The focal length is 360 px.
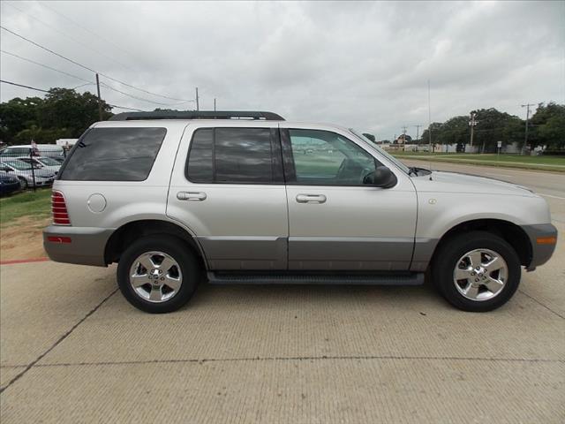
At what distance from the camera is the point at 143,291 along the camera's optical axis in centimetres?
350

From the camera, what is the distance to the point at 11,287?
14.2 ft

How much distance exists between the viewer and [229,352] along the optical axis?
2861 mm

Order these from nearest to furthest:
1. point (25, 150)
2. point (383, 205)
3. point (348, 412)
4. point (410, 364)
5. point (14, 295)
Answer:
point (348, 412)
point (410, 364)
point (383, 205)
point (14, 295)
point (25, 150)

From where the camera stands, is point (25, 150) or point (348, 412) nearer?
point (348, 412)

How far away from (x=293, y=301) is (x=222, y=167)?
4.97 feet

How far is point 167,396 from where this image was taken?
2.40 m

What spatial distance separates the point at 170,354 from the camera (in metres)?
2.85

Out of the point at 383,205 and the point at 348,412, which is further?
the point at 383,205

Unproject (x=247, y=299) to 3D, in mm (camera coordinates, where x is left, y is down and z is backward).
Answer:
(364, 908, -3805)

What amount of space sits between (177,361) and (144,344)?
441 mm

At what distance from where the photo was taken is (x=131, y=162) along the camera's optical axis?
11.3ft

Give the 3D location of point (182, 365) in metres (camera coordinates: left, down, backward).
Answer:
(0.75, 1.14, -2.71)

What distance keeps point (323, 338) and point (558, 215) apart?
777cm

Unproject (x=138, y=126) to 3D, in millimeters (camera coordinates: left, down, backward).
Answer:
(1396, -824, -3523)

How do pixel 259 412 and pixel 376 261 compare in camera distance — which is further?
pixel 376 261

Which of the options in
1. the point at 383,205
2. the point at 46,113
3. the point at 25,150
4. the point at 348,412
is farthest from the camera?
the point at 46,113

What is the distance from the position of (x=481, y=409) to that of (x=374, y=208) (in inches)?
65.2

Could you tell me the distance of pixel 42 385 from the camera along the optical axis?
2557 mm

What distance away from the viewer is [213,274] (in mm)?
3531

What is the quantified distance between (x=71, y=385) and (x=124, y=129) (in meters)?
2.23

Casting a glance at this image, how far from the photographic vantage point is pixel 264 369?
264cm

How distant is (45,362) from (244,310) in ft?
5.43
